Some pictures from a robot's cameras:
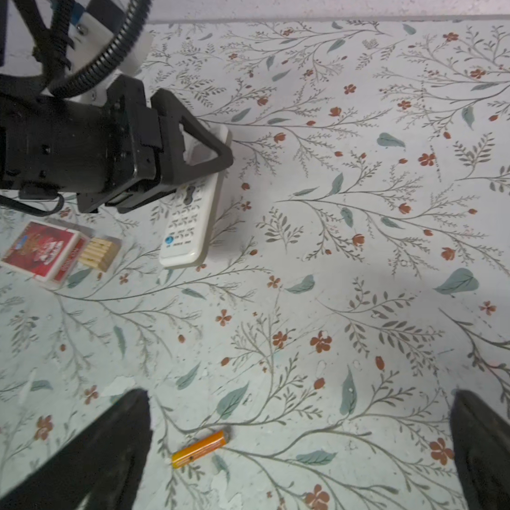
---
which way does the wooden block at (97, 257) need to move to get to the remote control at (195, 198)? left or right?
right

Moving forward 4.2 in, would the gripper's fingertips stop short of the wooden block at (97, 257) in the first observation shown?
yes

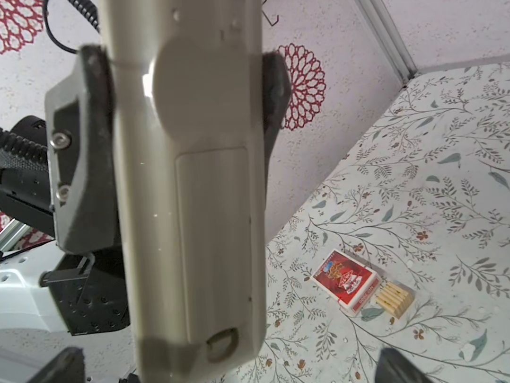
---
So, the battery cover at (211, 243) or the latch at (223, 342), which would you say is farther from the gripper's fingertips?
the battery cover

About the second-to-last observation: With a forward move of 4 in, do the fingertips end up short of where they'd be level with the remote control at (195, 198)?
yes

